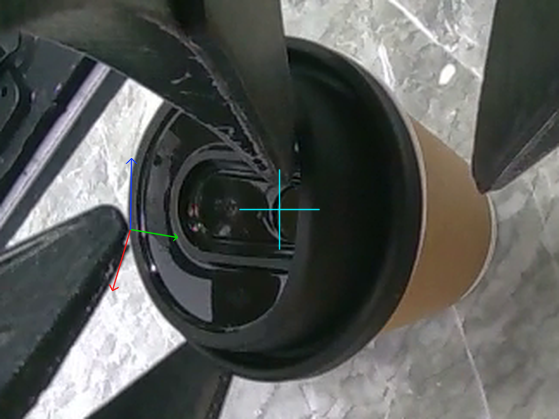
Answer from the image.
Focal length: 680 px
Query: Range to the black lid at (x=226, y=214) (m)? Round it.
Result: 0.17 m
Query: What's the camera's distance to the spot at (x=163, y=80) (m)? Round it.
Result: 0.09 m
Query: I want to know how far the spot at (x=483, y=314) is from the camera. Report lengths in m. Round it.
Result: 0.24 m
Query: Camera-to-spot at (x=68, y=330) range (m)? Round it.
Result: 0.15 m
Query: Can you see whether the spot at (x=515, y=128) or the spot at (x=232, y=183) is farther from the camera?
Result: the spot at (x=232, y=183)
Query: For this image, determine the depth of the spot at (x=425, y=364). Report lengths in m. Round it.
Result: 0.25 m
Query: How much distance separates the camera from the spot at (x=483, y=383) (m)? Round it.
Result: 0.23 m
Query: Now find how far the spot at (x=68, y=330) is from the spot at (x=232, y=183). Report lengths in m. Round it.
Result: 0.05 m
